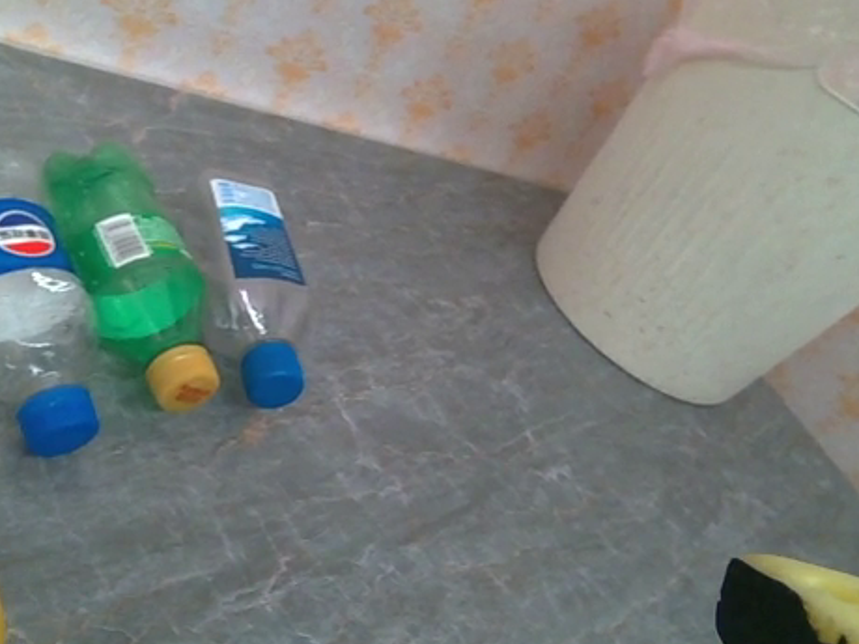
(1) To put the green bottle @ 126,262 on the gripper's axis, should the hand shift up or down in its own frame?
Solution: Down.
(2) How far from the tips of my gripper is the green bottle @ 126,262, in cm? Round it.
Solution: 28 cm.
